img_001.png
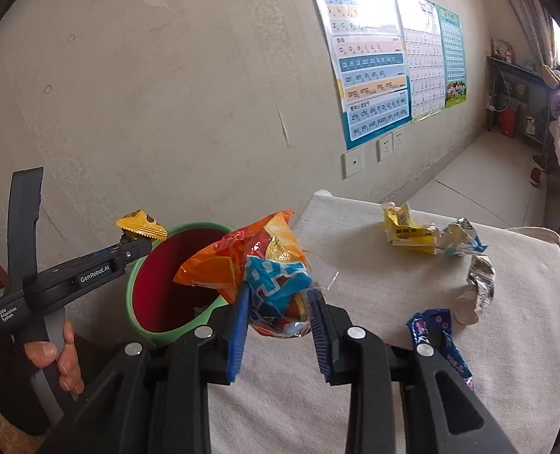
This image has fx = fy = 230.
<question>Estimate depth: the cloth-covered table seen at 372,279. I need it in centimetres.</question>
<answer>29.2 centimeters</answer>
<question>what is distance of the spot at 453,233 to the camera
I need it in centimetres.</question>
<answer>26.7 centimeters</answer>
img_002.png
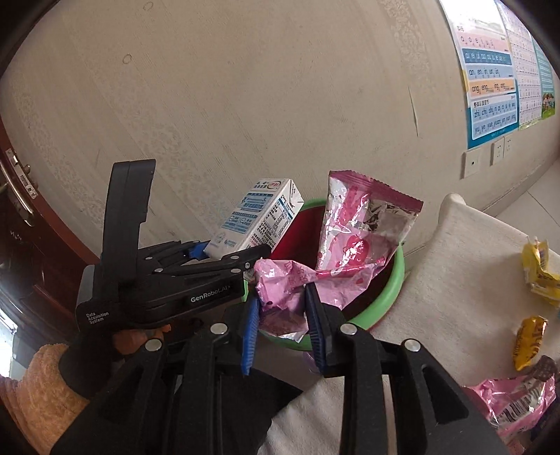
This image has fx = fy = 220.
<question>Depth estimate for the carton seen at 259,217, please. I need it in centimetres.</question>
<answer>20.5 centimeters</answer>
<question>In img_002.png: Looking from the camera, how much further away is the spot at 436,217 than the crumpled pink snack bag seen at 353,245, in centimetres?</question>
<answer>39.7 centimeters</answer>
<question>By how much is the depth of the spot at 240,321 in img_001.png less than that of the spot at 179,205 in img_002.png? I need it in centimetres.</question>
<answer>33.2 centimeters</answer>
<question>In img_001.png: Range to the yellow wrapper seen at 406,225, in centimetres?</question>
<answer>28.9 centimeters</answer>
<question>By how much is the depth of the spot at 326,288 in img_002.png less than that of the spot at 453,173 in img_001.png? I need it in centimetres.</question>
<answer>95.2 centimeters</answer>
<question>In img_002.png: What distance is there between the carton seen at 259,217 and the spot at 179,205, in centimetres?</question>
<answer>29.2 centimeters</answer>
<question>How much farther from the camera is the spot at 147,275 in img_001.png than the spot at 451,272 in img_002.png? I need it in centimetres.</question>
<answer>20.4 centimeters</answer>
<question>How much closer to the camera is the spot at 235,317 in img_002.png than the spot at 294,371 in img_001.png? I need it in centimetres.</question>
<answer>14.2 centimeters</answer>
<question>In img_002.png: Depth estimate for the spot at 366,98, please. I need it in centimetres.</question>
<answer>31.5 centimeters</answer>
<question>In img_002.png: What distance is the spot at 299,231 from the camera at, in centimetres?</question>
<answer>37.1 centimeters</answer>
